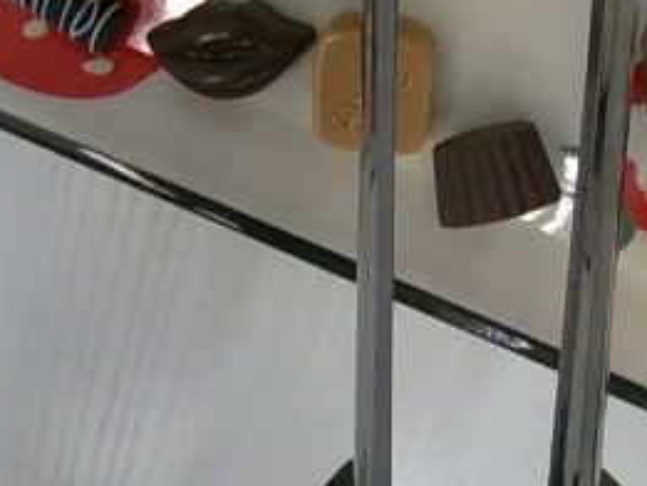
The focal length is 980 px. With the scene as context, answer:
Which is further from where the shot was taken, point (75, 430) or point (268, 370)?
point (75, 430)

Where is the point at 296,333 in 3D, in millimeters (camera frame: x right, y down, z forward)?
(-6, 23, 243)

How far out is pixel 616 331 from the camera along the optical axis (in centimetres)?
21.4

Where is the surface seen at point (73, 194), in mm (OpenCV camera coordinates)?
(-56, -10, 241)

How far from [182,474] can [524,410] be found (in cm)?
9.6

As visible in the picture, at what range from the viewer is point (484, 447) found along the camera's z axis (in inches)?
9.68

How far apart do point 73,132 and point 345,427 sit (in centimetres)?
9.6

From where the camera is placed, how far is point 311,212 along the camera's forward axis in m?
0.220

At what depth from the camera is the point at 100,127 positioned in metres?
0.221

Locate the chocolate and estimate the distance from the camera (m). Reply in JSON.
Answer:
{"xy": [497, 174], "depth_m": 0.198}

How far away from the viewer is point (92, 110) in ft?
0.722

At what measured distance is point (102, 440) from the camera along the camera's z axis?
0.270 meters

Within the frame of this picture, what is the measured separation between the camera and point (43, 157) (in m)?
0.238

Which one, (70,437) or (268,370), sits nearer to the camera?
(268,370)

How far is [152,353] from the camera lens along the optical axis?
25.5 cm

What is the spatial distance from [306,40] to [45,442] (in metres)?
0.138

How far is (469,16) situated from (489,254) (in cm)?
5.1
